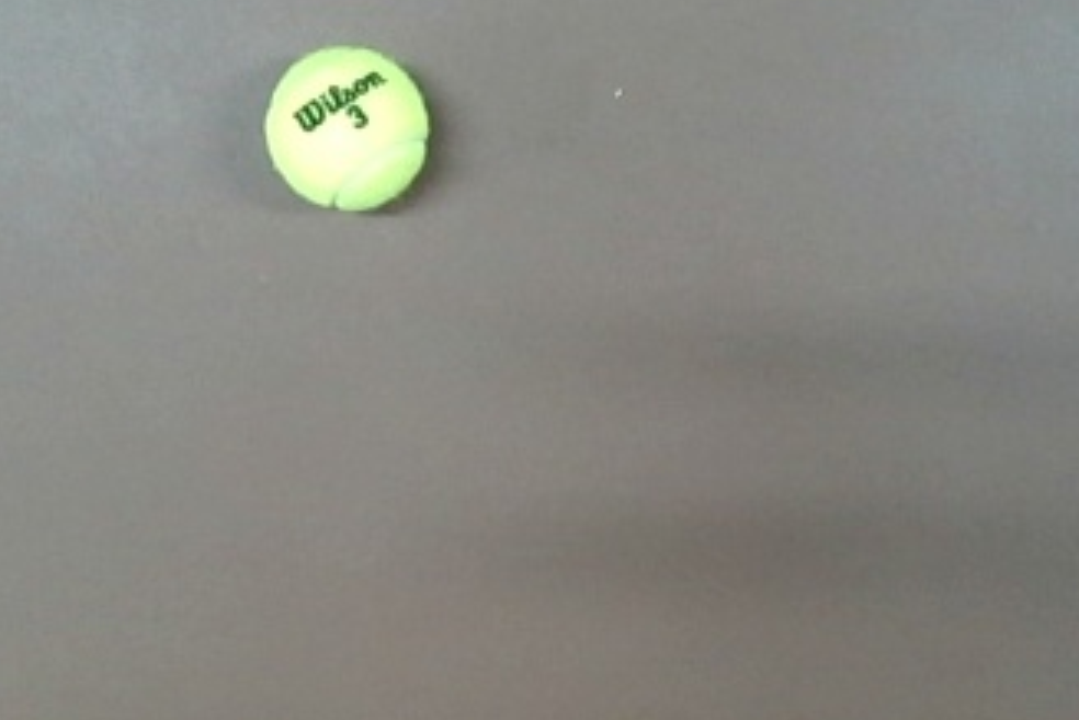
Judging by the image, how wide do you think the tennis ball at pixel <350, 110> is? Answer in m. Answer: I'd say 0.067m.
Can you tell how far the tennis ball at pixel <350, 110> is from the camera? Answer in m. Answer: 0.518m, roughly.
